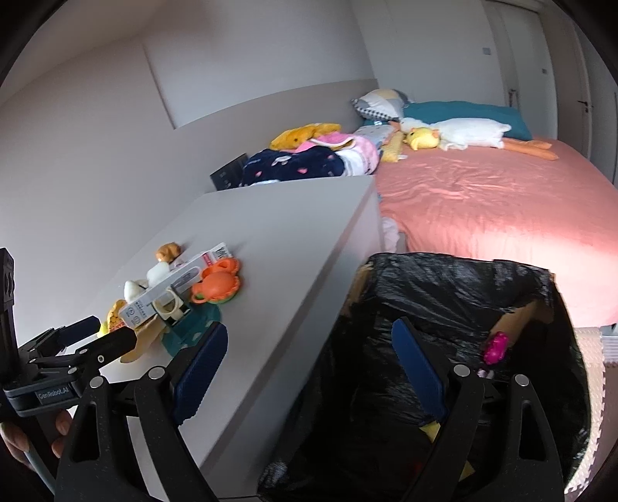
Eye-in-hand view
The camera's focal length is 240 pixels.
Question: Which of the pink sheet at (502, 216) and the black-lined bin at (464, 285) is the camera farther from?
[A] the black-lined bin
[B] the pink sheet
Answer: [B] the pink sheet

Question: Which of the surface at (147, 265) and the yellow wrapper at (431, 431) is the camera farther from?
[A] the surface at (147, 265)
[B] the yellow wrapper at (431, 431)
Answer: [A] the surface at (147, 265)

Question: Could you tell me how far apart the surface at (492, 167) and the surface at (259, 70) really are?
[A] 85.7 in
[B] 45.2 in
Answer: [B] 45.2 in

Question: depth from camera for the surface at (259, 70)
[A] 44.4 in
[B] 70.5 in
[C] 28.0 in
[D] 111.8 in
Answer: [C] 28.0 in

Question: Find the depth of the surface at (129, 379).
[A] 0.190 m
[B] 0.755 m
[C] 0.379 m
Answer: [A] 0.190 m

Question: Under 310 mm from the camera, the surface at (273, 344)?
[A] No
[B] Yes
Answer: [B] Yes

